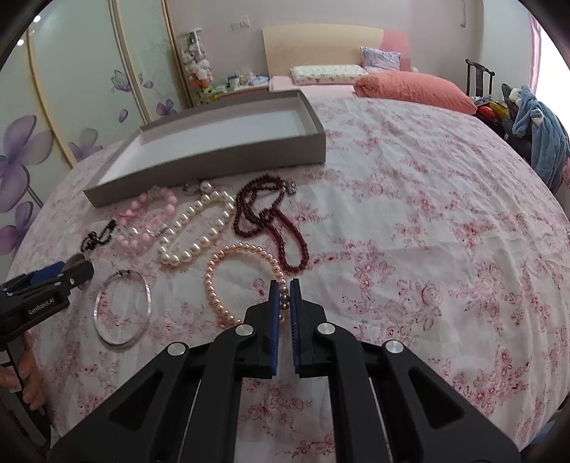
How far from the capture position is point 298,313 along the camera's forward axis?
0.09 meters

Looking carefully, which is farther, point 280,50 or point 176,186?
point 280,50

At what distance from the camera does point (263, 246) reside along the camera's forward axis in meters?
0.16

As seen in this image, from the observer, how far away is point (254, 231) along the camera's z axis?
16.6 centimetres

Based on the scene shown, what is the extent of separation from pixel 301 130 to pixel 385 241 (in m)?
0.20

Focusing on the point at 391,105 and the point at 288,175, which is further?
the point at 391,105

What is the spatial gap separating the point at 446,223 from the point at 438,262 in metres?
0.04

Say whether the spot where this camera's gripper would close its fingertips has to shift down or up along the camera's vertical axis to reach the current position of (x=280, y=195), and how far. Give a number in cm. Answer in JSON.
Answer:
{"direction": "up", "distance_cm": 6.7}

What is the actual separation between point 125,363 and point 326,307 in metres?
0.15

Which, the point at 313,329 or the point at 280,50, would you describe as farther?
the point at 280,50

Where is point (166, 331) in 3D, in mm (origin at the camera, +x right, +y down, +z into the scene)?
(-79, 67, 121)

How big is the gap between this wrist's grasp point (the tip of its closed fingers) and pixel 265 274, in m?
0.02

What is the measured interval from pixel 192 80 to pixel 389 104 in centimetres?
205.2

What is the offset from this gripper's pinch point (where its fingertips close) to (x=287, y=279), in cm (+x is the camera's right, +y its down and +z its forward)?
(0.1, -0.6, 1.0)

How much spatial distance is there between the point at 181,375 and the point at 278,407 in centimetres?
6.4

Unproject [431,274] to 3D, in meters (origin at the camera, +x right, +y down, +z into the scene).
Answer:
(0.101, 0.030, 0.125)

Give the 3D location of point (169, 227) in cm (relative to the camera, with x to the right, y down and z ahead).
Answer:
(-10.7, -0.4, 18.3)

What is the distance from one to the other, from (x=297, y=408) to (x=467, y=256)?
0.16m

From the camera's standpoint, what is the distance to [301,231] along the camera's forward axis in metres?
0.16

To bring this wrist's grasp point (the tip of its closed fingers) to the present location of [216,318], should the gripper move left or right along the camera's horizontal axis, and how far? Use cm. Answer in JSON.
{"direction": "left", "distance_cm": 4.4}

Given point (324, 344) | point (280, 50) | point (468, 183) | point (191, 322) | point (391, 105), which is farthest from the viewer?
point (280, 50)

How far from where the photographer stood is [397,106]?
0.34 m

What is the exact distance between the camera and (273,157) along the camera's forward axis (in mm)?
208

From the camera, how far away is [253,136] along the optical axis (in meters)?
0.28

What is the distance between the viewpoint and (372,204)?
0.570 feet

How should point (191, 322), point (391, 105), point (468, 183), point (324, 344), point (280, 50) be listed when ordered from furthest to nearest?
point (280, 50) → point (391, 105) → point (468, 183) → point (191, 322) → point (324, 344)

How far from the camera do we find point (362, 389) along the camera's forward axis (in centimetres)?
4.8
